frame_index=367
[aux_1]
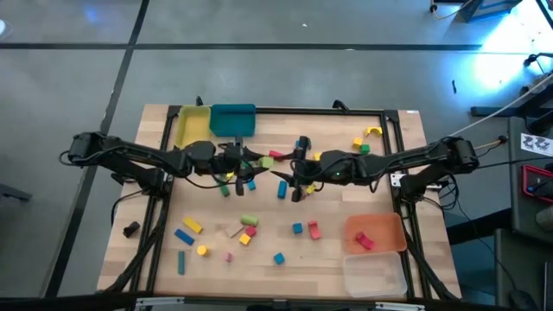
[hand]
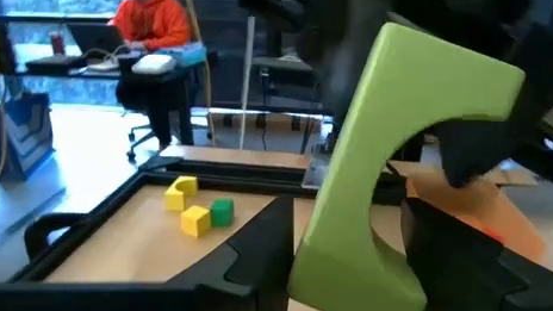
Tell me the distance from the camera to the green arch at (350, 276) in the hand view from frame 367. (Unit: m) 0.085 m
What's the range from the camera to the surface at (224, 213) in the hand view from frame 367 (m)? 0.572 m
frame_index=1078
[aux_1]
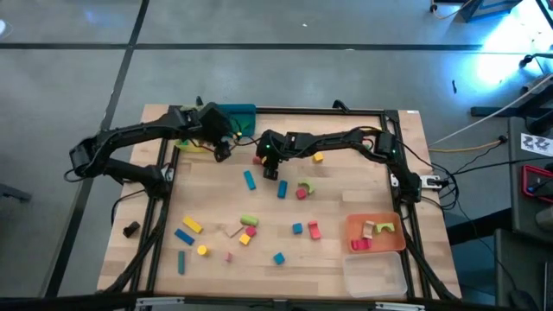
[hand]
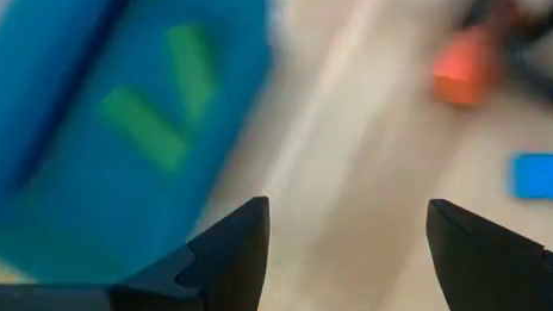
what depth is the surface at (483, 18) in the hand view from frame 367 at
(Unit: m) 0.159 m
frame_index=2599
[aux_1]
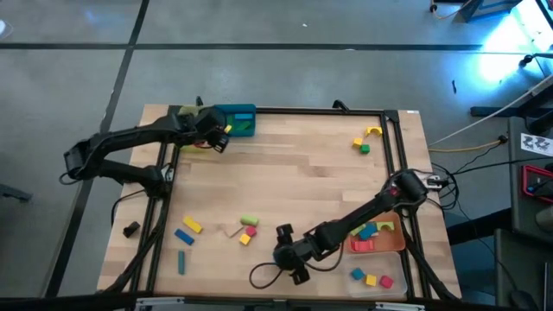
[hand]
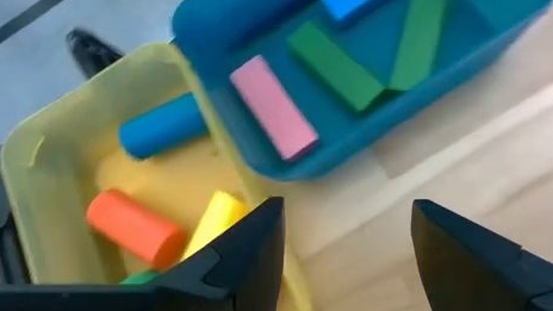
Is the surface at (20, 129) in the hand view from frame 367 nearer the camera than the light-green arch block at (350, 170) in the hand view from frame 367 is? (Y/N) N
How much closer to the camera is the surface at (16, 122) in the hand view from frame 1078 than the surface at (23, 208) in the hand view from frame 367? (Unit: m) 2.112 m
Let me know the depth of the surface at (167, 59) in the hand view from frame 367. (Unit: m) 2.080 m
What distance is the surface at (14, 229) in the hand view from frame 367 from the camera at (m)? 2.170 m
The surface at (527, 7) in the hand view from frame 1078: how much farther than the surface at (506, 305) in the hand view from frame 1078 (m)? 0.155 m
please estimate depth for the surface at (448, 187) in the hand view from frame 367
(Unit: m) 0.592 m
